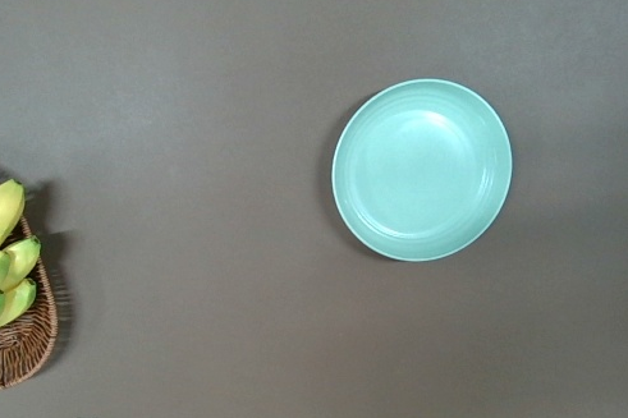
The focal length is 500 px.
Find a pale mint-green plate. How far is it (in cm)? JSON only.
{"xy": [421, 166], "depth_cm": 56.4}
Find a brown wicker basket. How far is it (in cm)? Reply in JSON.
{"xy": [0, 358], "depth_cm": 61.2}
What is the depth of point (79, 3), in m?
0.525
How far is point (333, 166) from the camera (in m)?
0.543
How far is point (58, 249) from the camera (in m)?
0.592
